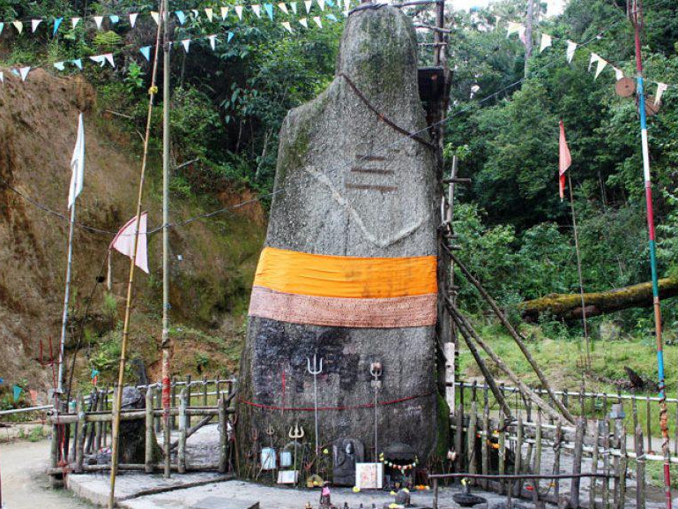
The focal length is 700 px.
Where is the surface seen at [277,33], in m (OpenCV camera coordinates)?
(-1.68, -6.00, 19.18)

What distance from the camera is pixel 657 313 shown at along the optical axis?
5988 millimetres

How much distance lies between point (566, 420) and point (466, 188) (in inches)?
826

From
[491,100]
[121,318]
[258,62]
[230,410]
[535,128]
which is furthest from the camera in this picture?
[491,100]

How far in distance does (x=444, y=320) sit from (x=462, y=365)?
8.21 metres

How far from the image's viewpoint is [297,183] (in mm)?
8569

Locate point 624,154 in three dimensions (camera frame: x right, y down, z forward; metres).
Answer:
(10.26, -3.58, 25.02)

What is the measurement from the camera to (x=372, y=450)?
26.0 feet

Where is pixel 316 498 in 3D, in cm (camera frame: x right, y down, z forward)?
(-23, 256, 736)

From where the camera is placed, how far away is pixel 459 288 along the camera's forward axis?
22167 mm

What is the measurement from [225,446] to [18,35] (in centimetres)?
1415

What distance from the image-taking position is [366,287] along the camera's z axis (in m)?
8.28

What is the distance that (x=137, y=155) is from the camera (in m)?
17.8

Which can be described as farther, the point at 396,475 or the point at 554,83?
the point at 554,83

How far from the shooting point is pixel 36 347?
14.1 meters

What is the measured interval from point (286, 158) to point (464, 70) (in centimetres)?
2445

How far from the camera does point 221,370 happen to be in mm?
15737

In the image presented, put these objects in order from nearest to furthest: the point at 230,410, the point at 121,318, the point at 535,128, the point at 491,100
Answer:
1. the point at 230,410
2. the point at 121,318
3. the point at 535,128
4. the point at 491,100

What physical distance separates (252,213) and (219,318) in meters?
3.22

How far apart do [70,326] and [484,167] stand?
17948 mm

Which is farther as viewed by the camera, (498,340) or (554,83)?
(554,83)

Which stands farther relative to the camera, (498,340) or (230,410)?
(498,340)

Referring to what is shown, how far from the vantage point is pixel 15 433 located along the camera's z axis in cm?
1195
